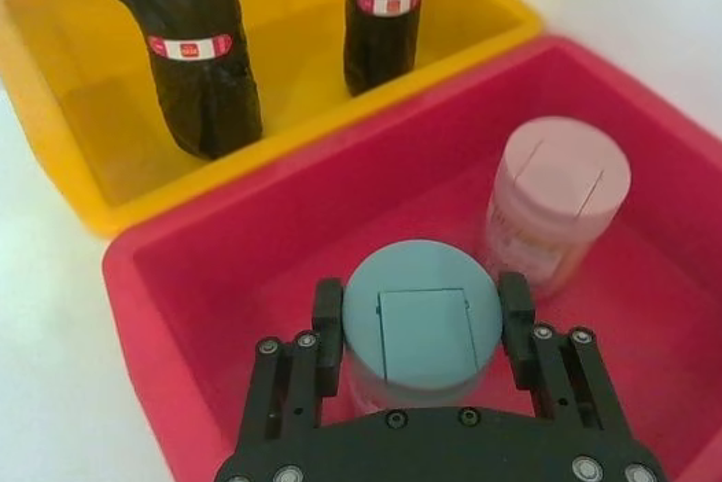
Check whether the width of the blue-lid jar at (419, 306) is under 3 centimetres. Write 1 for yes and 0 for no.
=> 0
